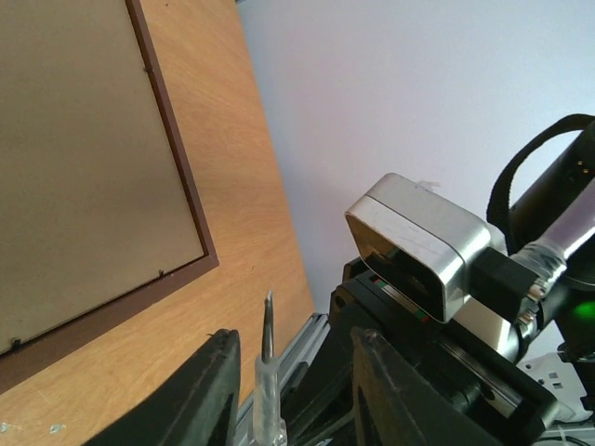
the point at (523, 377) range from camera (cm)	13.4
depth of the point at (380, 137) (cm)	71.8
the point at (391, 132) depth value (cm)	71.1
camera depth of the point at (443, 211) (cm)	11.3
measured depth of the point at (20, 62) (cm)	24.1
